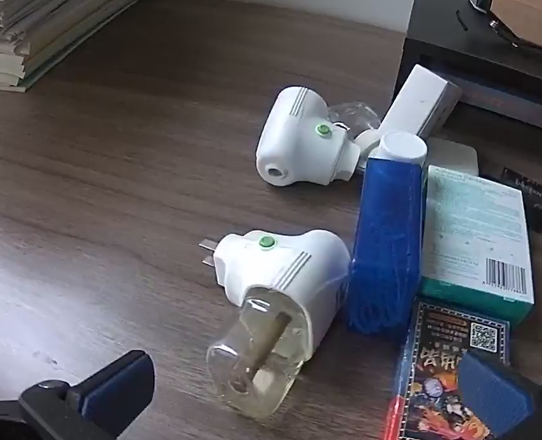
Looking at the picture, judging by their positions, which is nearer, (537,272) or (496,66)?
(537,272)

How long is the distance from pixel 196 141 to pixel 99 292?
14.8 centimetres

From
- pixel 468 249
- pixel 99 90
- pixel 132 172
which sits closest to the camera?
pixel 468 249

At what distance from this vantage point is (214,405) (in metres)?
0.214

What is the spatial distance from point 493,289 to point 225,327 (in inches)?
5.69

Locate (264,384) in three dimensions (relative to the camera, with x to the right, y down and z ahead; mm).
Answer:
(-4, 71, 196)

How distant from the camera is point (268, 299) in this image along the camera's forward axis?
0.675ft

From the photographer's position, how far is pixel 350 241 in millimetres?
291

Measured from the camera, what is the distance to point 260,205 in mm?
310

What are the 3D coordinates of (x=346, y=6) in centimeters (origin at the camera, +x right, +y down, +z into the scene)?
(9.0, -26.8, 54.4)

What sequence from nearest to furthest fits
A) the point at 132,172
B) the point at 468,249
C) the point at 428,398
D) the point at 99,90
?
the point at 428,398, the point at 468,249, the point at 132,172, the point at 99,90

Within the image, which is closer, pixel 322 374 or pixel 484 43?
pixel 322 374

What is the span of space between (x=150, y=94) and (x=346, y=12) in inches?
11.41

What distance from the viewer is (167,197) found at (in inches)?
12.29

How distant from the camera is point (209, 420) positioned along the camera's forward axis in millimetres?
208

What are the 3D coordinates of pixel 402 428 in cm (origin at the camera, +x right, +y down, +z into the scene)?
(5.8, 9.2, 18.9)

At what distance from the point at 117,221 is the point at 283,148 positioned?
0.116m

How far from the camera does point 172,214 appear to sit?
301 mm

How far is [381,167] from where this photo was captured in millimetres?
254

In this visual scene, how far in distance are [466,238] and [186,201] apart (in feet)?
0.583

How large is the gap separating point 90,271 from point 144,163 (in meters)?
0.100

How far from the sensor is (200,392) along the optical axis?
21.8 centimetres

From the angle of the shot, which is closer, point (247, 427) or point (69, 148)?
point (247, 427)
